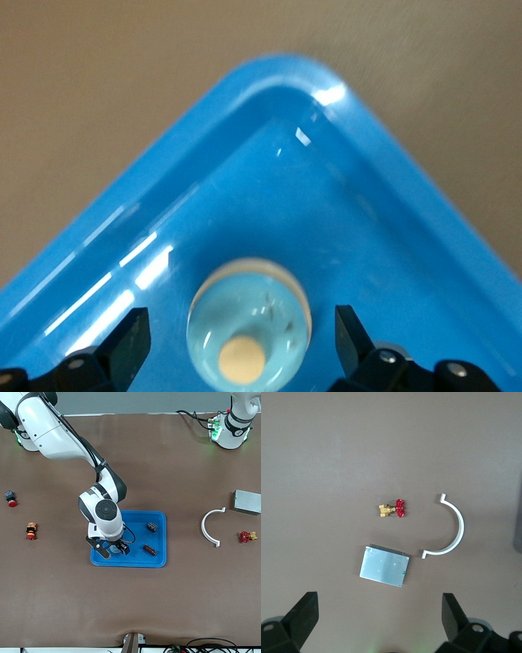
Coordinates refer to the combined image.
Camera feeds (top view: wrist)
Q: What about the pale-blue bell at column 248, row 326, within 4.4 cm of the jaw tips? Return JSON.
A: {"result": true}
